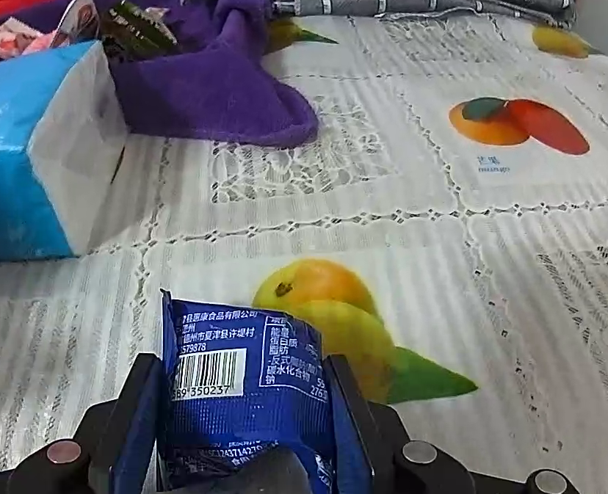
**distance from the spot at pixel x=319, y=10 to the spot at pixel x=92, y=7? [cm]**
About 17.8 cm.

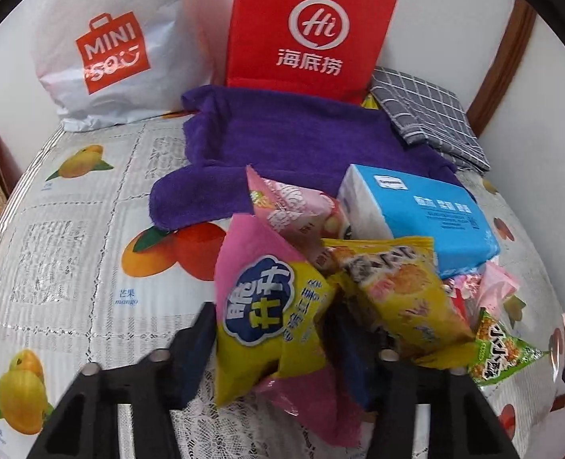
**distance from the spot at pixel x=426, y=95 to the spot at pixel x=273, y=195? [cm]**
About 53.4 cm.

